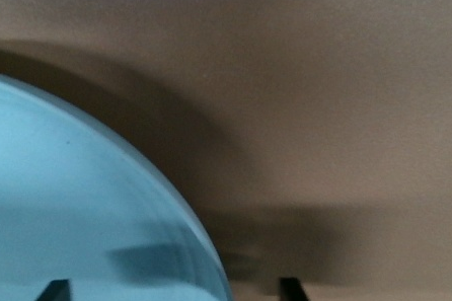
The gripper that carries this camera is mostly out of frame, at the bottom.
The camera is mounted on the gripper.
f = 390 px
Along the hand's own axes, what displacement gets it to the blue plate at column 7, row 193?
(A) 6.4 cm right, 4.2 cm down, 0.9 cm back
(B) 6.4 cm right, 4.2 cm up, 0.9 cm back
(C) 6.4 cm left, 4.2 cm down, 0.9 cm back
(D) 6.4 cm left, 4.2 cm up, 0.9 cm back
(D) 6.4 cm left, 4.2 cm up, 0.9 cm back
